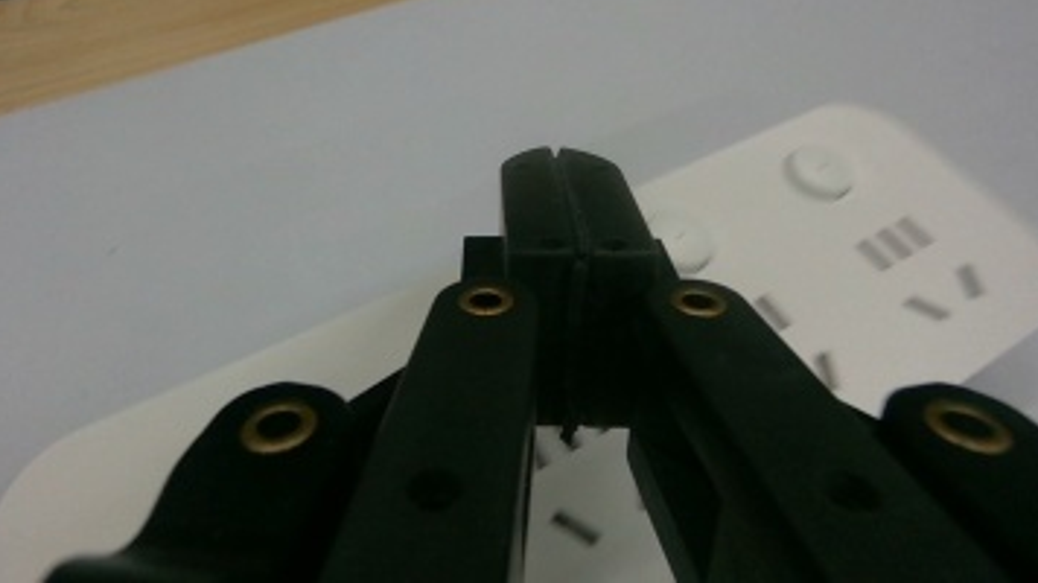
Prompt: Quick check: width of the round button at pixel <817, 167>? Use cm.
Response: 1.5 cm

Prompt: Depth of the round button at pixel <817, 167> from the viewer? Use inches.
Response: 5.8 in

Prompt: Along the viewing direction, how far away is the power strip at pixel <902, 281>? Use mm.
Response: 132 mm

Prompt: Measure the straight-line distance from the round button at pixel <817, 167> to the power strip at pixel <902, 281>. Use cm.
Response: 3.2 cm

